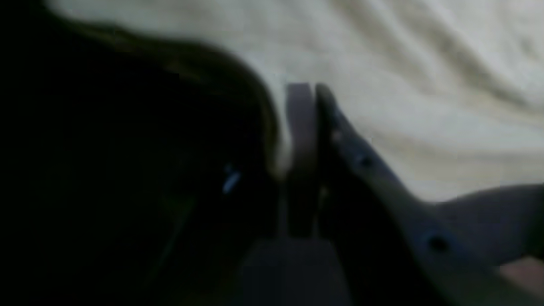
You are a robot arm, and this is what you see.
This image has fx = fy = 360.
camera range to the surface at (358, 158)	8 centimeters
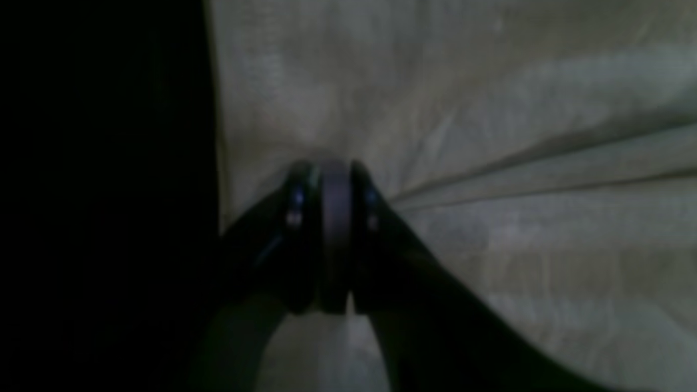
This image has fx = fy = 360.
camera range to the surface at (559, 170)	12 centimeters
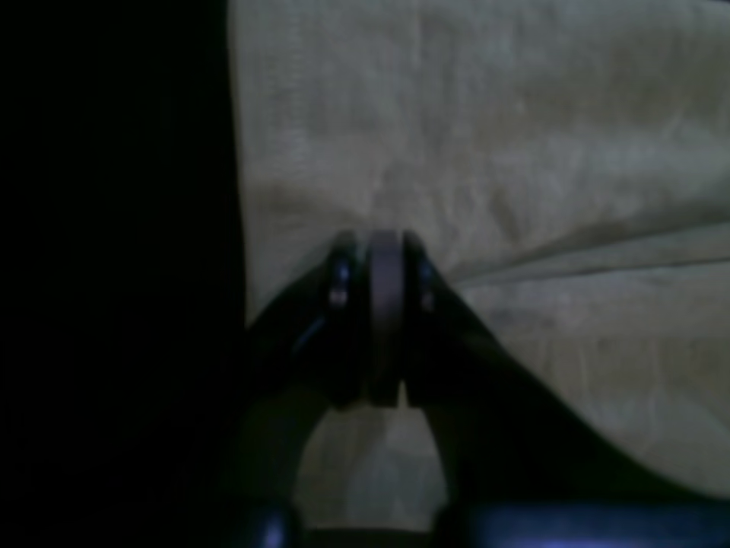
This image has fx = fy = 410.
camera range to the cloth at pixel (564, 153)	12 centimeters
